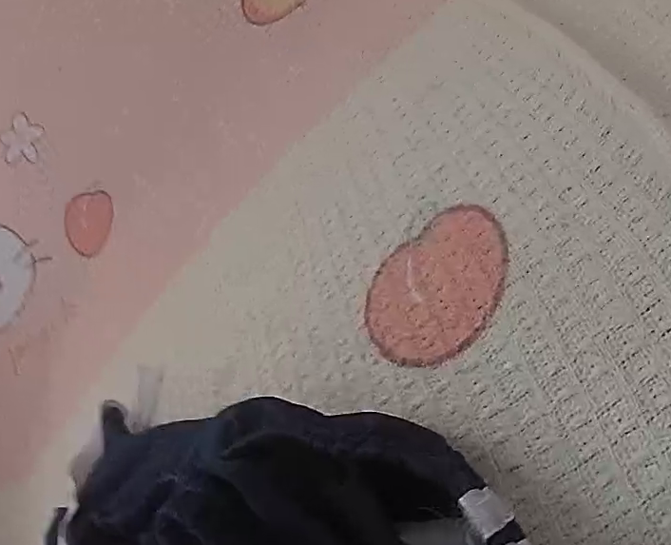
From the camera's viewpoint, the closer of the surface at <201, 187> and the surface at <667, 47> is the surface at <667, 47>.
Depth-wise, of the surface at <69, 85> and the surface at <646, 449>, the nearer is the surface at <646, 449>.
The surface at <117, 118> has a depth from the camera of 17.9 in.
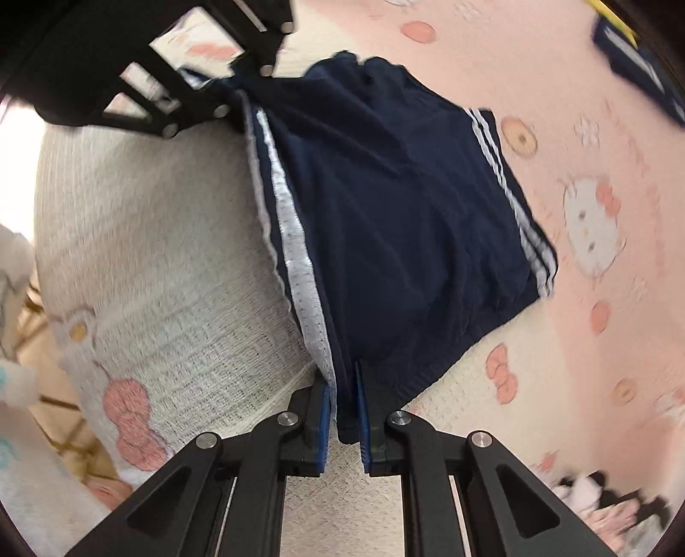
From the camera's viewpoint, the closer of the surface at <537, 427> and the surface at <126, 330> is the surface at <126, 330>.
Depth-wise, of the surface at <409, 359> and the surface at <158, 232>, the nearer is the surface at <158, 232>.
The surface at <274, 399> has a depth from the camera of 5.1 in.
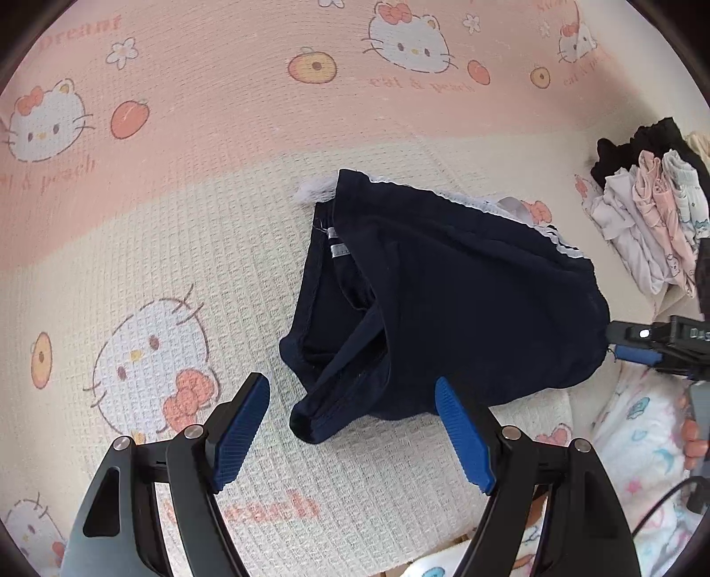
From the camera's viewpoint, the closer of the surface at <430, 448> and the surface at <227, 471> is the surface at <227, 471>.
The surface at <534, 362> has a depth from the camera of 7.7 in.
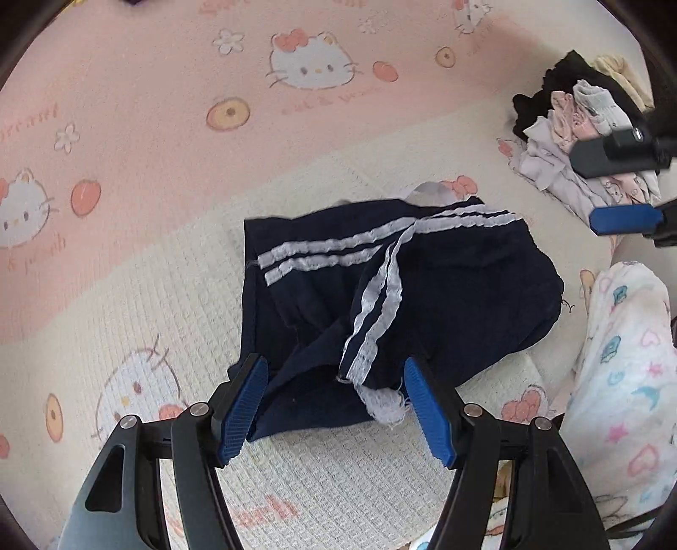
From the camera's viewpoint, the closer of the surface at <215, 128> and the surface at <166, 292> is the surface at <166, 292>.
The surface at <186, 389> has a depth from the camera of 6.8 in.
